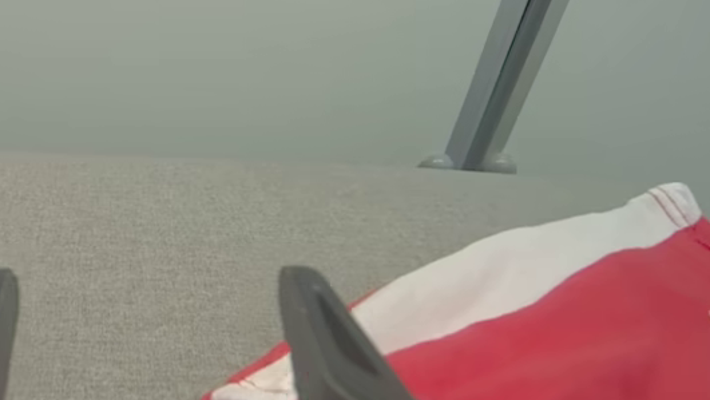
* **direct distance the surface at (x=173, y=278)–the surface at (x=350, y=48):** 0.456 m.
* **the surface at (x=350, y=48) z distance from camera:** 0.675 m.
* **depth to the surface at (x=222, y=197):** 0.339 m.
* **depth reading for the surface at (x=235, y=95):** 0.658 m.
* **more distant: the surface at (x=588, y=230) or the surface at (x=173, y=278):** The surface at (x=588, y=230).
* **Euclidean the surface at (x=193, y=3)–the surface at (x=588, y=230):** 0.408 m.
